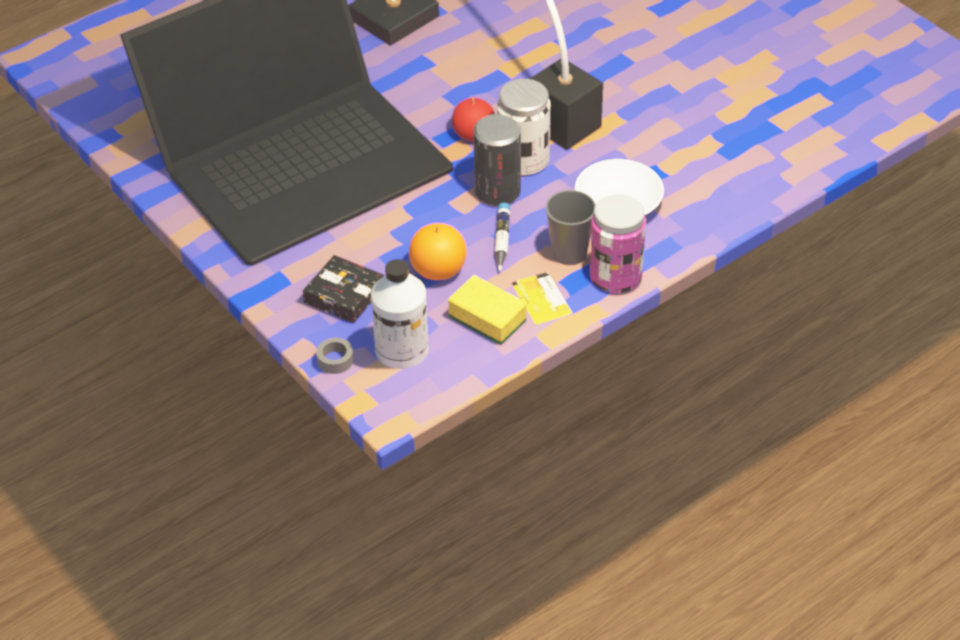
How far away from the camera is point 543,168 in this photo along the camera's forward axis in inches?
110.04

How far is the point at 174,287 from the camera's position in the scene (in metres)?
3.611

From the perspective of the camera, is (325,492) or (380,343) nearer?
(380,343)

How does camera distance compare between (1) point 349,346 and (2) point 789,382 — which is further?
(2) point 789,382

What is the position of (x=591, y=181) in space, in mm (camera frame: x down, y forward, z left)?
(-197, 2759, -159)

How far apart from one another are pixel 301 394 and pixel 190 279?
1.206 feet

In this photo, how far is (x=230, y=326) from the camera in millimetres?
3539

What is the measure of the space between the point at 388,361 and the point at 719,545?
0.885 metres

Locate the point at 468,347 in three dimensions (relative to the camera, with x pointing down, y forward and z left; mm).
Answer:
(36, 2562, 15)

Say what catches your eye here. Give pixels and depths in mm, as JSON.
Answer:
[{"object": "box", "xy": [342, 288], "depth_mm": 2604}, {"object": "cup", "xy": [570, 225], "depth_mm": 2596}]

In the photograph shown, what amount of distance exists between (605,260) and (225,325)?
45.38 inches

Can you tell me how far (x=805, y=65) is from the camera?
2.958 metres

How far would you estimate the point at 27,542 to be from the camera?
3.204 meters

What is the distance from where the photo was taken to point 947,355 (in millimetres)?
3466

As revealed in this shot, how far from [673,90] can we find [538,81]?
23.9 cm

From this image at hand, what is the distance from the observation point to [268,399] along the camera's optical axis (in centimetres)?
341.5

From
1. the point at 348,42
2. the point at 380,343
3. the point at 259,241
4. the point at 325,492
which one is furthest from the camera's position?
the point at 325,492

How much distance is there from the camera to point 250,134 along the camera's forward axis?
111.95 inches
